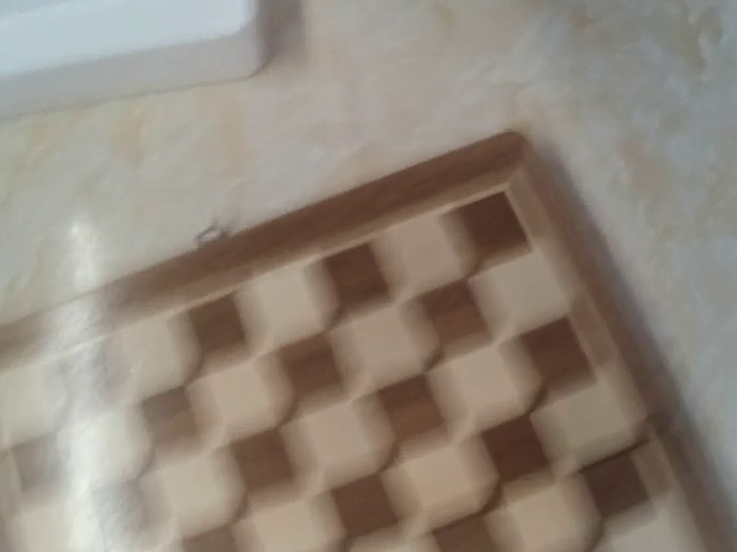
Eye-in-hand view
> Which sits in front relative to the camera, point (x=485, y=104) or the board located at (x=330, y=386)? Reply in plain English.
Of point (x=485, y=104) and the board located at (x=330, y=386), the camera is closer to the board located at (x=330, y=386).
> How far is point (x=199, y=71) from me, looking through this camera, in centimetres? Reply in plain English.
The range from the camera to point (x=199, y=71) is 33.8 centimetres.
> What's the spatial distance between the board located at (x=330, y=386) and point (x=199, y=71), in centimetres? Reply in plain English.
The 3D distance between the board located at (x=330, y=386) and point (x=199, y=71) comes to 18.4 centimetres.
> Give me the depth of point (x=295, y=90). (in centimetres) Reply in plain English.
The estimated depth of point (x=295, y=90) from the camera is 33.3 centimetres.
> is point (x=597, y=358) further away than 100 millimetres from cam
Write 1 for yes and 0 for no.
1
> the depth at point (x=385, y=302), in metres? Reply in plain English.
Point (x=385, y=302) is at a depth of 0.272 metres.
